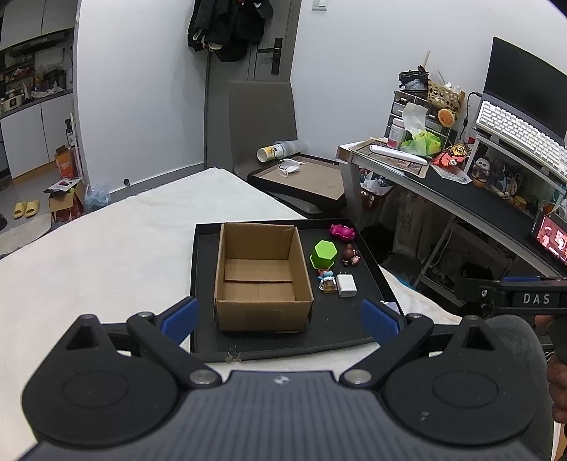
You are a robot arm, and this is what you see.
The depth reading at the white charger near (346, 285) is 21 inches.
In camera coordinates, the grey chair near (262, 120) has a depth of 43 inches.
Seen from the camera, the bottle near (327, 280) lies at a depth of 21 inches.
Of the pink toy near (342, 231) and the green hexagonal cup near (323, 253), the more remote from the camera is the pink toy.
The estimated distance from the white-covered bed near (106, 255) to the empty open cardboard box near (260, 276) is 15 inches.
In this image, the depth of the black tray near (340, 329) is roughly 19 inches.
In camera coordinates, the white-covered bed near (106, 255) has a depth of 21 inches.
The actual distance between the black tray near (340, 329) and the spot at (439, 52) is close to 38 inches.
